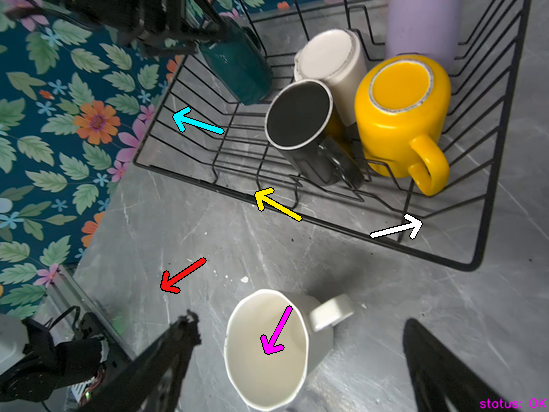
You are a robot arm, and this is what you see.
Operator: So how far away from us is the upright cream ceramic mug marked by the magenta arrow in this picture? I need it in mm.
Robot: 252
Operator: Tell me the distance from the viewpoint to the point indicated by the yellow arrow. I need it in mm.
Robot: 390
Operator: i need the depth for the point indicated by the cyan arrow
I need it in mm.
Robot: 599
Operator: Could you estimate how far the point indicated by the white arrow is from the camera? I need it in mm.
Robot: 259
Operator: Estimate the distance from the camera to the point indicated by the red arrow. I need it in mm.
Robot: 444
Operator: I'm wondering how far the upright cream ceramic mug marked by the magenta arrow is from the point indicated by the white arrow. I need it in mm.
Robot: 218
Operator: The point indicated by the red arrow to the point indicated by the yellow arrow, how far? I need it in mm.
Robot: 239
